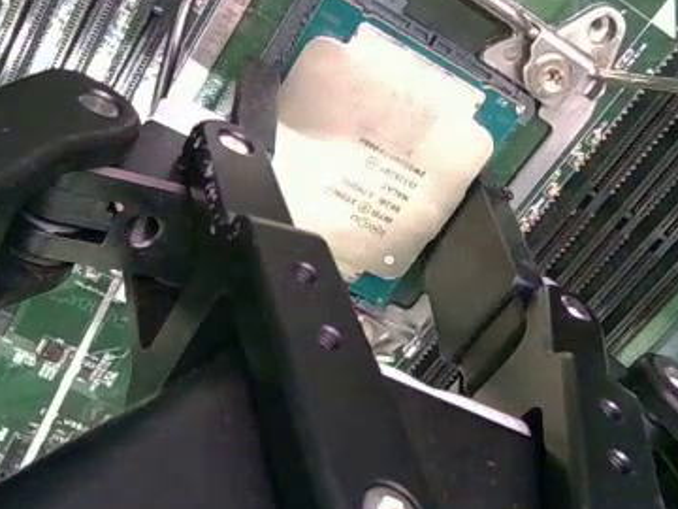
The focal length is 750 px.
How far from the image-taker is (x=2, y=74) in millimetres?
142

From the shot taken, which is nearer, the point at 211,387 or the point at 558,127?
the point at 211,387

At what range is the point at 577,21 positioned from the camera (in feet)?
0.47

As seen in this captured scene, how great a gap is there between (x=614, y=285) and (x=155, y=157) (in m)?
0.12

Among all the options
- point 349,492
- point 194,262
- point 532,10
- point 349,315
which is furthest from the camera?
point 532,10

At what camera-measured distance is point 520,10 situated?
0.14 metres

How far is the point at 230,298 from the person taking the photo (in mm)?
87

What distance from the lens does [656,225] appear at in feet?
0.55

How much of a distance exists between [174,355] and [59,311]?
0.09 m

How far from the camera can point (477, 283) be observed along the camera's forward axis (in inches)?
5.37

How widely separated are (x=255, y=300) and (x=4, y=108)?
4.1cm

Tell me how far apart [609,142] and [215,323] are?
104mm

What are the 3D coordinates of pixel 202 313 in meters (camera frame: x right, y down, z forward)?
(-0.017, 0.007, 0.093)

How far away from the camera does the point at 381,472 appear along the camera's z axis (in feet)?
0.22

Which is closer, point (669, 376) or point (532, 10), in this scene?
point (669, 376)

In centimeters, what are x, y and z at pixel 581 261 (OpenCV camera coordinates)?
(5.5, 0.1, 17.2)

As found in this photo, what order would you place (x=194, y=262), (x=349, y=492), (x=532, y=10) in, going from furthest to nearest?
(x=532, y=10), (x=194, y=262), (x=349, y=492)

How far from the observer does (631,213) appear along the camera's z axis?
0.17 metres

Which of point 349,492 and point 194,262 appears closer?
point 349,492

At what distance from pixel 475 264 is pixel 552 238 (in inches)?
1.49

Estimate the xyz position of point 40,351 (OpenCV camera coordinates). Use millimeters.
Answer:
(-72, 23, 180)

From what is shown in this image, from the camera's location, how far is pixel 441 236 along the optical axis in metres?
0.16
